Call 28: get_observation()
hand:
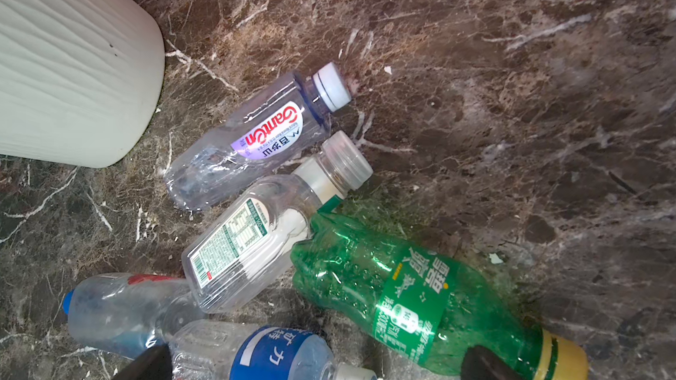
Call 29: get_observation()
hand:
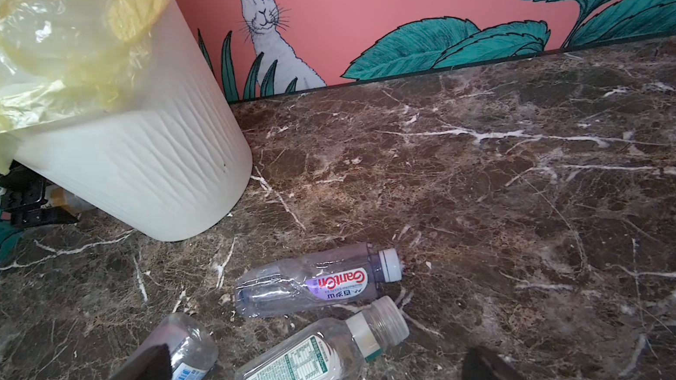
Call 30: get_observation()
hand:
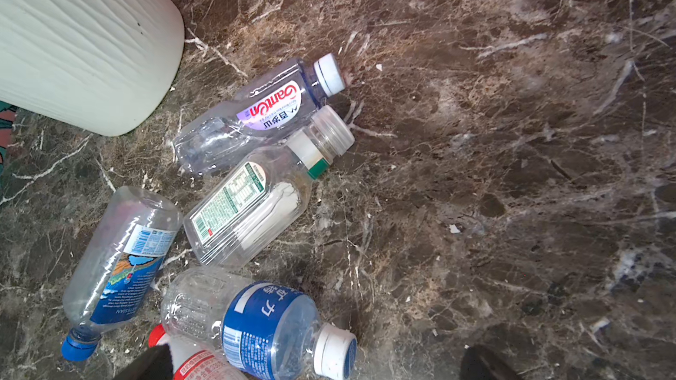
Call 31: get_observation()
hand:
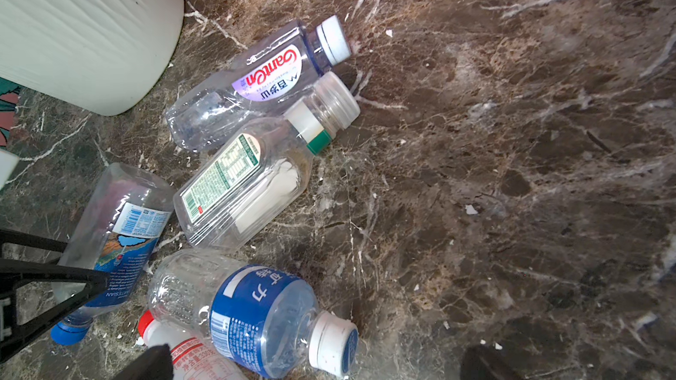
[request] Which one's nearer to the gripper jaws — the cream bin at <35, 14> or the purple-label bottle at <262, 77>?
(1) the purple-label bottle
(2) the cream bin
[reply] 1
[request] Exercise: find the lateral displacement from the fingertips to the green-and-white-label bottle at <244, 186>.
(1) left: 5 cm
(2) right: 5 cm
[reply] 1
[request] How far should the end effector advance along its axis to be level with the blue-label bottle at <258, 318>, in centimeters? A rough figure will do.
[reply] 7 cm
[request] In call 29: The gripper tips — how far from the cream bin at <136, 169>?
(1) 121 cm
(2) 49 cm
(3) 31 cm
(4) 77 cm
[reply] 3
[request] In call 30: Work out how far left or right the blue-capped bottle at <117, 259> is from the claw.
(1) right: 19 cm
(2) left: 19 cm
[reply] 2
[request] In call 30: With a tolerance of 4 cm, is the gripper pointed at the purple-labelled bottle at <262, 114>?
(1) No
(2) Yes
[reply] 1
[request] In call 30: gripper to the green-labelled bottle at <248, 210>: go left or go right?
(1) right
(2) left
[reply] 2
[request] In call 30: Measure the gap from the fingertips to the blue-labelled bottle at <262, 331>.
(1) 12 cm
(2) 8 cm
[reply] 1
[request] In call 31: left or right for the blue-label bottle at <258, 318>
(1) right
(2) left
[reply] 2
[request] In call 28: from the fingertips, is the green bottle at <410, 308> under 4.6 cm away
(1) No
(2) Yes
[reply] 1
